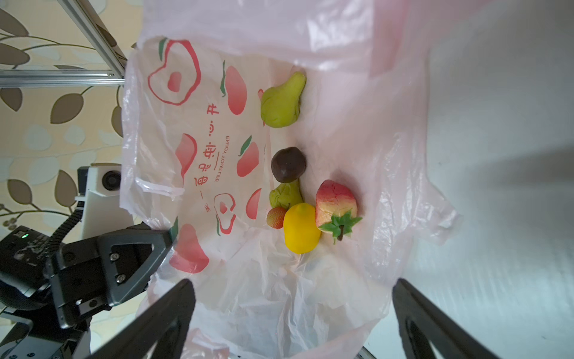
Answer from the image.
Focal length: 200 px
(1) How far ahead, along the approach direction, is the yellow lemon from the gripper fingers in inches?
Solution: about 7.5 inches
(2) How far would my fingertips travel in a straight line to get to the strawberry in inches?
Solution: about 5.3 inches
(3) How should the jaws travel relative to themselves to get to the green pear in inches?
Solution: left by 0.5 inches, then up by 1.6 inches, then forward by 11.0 inches
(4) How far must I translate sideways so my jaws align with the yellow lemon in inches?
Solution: right by 0.6 inches
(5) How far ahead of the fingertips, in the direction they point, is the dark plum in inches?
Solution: about 9.8 inches
